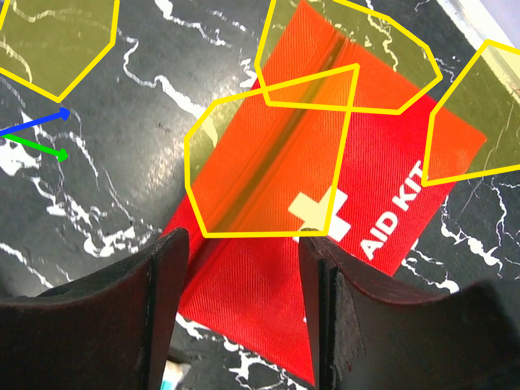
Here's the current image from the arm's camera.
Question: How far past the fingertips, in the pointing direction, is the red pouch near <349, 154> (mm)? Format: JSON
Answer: {"result_mm": 42}

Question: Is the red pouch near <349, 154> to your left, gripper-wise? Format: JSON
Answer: {"result": false}

